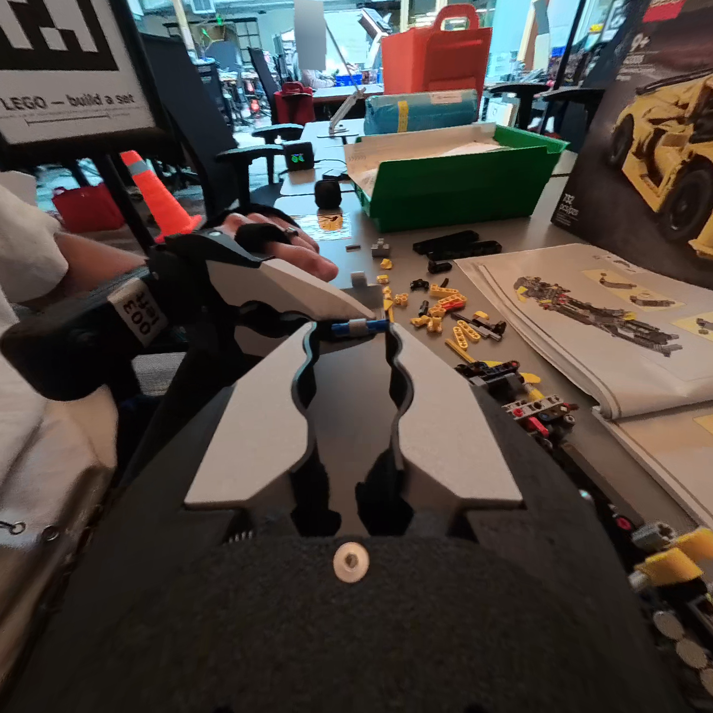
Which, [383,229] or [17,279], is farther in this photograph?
[383,229]

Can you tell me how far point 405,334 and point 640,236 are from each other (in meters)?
0.425

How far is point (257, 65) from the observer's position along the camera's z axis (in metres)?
2.388

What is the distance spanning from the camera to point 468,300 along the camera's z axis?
34.1 centimetres

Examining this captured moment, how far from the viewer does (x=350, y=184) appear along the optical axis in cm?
69.5

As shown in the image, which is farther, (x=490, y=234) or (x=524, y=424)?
(x=490, y=234)

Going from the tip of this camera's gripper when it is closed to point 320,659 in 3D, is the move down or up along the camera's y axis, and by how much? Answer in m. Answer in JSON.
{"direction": "down", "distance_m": 0.056}

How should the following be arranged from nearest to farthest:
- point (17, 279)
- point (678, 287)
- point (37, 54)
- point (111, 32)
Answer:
point (17, 279)
point (678, 287)
point (37, 54)
point (111, 32)

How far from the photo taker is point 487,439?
0.251ft

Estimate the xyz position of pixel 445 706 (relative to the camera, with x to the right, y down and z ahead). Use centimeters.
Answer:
(1.1, 4.3, 3.7)

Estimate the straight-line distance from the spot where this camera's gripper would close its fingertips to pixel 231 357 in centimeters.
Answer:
10.7

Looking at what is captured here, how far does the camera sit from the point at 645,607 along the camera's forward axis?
0.124m

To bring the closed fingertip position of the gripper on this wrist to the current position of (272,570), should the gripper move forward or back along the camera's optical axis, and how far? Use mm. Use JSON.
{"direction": "back", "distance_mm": 104}

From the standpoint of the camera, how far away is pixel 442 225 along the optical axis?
49.6 cm

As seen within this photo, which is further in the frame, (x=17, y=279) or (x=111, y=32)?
(x=111, y=32)

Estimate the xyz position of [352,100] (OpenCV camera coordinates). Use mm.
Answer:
(-13, -960, 1122)

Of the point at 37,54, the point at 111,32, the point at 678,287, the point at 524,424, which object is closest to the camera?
the point at 524,424

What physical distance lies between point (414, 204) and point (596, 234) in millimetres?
255

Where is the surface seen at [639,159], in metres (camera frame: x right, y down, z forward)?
(0.330, -0.230, 0.349)

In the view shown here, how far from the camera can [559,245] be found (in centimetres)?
42.7

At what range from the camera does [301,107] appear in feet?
8.326

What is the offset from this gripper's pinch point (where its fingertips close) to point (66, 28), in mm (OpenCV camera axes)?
(-365, -398, 224)

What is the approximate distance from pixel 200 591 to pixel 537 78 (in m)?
4.049

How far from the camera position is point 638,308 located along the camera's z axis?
0.995 ft

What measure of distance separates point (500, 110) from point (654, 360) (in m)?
4.637

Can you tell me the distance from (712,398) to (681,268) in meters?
0.197

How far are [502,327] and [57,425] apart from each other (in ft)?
1.270
